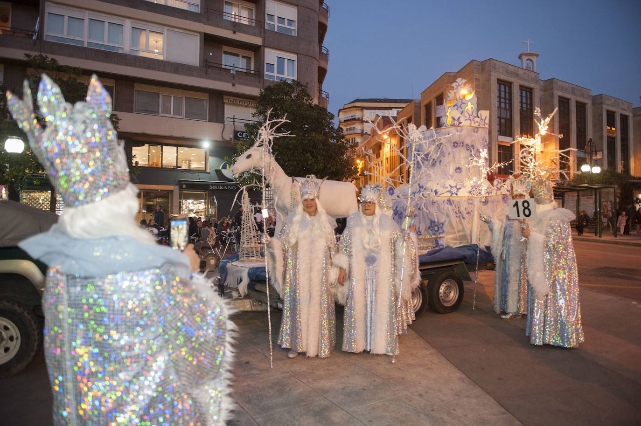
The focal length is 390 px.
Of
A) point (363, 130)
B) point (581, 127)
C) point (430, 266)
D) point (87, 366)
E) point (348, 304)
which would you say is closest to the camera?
point (87, 366)

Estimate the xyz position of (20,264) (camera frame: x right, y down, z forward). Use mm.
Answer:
(-3361, 578, 4410)

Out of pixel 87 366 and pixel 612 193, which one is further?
pixel 612 193

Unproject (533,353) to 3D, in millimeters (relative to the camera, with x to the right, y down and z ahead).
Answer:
(2671, 1760, 4922)

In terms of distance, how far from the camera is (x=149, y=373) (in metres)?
1.71

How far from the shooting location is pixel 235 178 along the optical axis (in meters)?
9.52

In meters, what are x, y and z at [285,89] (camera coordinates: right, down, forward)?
(-1.38, -4.86, 15.42)

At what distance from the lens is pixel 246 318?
265 inches

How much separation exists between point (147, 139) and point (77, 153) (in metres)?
22.0

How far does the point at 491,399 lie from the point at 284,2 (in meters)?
25.5

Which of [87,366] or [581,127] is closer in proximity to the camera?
[87,366]

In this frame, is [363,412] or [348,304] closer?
[363,412]

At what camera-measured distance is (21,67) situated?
18.8 m

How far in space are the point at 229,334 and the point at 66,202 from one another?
0.98 meters

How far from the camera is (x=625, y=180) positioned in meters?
33.9

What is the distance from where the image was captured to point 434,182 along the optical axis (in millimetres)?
10391

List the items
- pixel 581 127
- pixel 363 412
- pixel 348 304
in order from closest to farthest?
pixel 363 412
pixel 348 304
pixel 581 127

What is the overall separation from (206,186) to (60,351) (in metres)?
21.6

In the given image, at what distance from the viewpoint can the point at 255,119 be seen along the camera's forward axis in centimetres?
2402

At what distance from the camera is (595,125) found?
3984cm

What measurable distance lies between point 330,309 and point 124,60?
20.4 meters

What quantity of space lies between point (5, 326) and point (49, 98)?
12.7 ft

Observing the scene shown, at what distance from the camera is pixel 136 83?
826 inches
